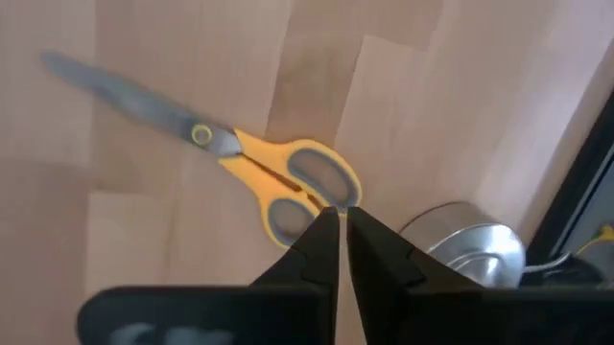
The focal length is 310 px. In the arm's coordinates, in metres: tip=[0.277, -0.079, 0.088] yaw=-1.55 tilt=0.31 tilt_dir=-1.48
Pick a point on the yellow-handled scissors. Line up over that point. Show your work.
Yellow-handled scissors: pixel (278, 178)
Where the gripper would land: (278, 154)
Gap right in the picture ~ 0.000 m
Gap up in the picture ~ -0.016 m
Picture right, in the arm's axes = (cos(yaw), sin(yaw)) = (cos(-1.55), sin(-1.55)) = (0.021, -1.000)
Picture up, in the arm's axes = (-sin(yaw), cos(yaw)) = (1.000, 0.021)
Move = gap right * picture right + gap up * picture up = 0.000 * (0.021, -1.000) + (-0.016) * (1.000, 0.021) = (-0.016, 0.000) m
Goal = tip + move = (0.277, -0.079) + (-0.016, 0.000) = (0.261, -0.079) m
Distance to move = sqrt((-0.016)**2 + 0.000**2) = 0.016 m
Lined up to begin with (within 0.02 m)? 0.016 < 0.02, so yes
